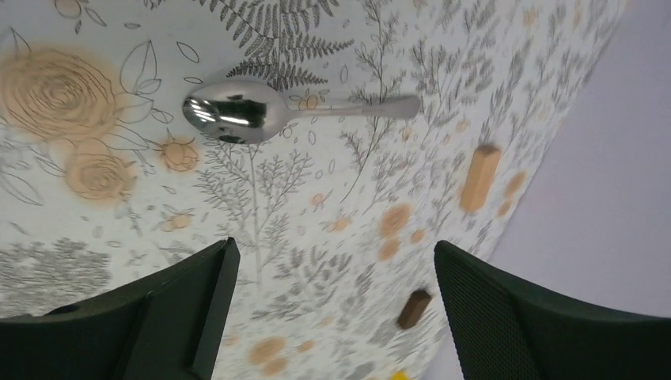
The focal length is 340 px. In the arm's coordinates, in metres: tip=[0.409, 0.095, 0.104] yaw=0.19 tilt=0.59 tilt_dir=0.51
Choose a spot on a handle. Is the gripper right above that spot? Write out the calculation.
Handle: pixel (399, 107)
Going straight down, the gripper lands at: (256, 146)
Gap right in the picture ≈ 0.112 m
Gap up in the picture ≈ -0.003 m
Picture right, in the arm's axes = (cos(yaw), sin(yaw)) = (cos(0.19), sin(0.19)) = (0.982, 0.189)
Picture up, in the arm's axes = (-sin(yaw), cos(yaw)) = (-0.189, 0.982)
Move = gap right × picture right + gap up × picture up = 0.112 × (0.982, 0.189) + (-0.003) × (-0.189, 0.982) = (0.111, 0.018) m
Target = tip + move = (0.409, 0.095) + (0.111, 0.018) = (0.520, 0.113) m
Distance to move = √(0.111² + 0.018²) = 0.112 m
Lined up (within 0.02 m)? 0.112 ≥ 0.02, so no
